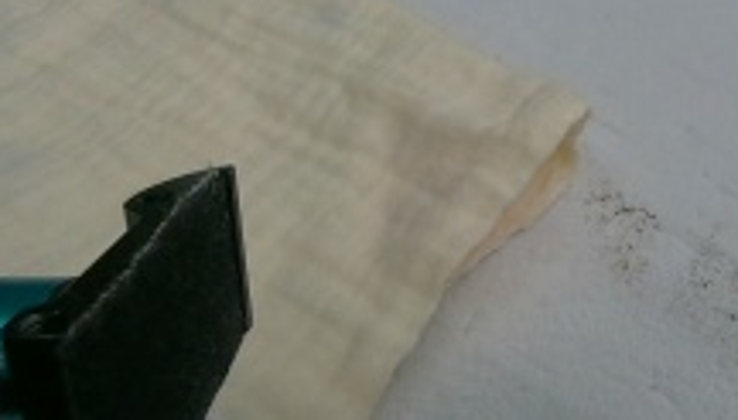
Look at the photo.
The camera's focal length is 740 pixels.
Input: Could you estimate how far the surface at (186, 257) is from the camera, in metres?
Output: 0.088 m
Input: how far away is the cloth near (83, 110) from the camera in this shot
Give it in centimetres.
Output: 20.1 cm
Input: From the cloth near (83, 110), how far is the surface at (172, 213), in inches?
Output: 5.0 in
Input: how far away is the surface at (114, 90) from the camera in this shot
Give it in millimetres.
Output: 206 mm
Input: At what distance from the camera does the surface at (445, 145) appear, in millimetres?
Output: 182 mm
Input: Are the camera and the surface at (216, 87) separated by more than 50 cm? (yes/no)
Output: No
